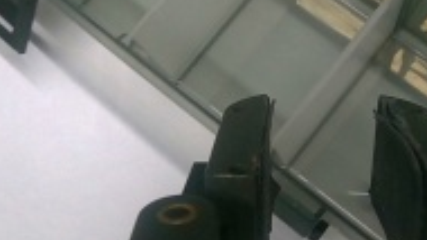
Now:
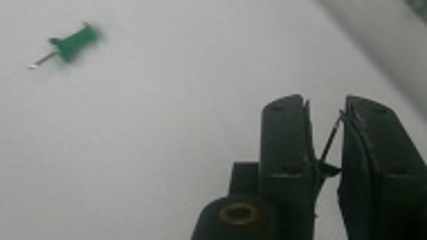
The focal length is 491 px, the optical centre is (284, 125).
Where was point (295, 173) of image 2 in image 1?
on the gripper
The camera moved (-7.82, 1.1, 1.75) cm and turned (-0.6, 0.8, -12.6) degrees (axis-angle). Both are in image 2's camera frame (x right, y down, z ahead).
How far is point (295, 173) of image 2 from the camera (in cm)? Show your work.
Same point in image 1: it moves with the camera, so can't triangulate
Depth by eye ≈ 7.7 cm
